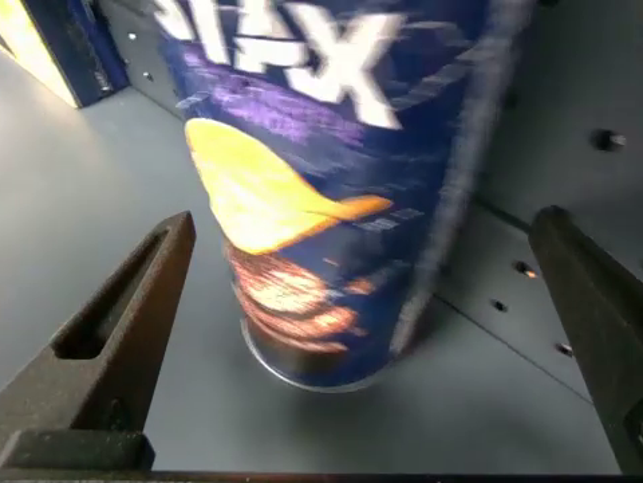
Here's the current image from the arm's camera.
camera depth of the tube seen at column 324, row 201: 8.6 centimeters
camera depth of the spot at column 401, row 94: 6.4 centimeters
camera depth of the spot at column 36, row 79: 29.4 centimeters
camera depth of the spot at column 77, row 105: 26.9 centimeters
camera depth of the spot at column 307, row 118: 7.3 centimeters
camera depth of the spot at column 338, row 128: 7.1 centimeters
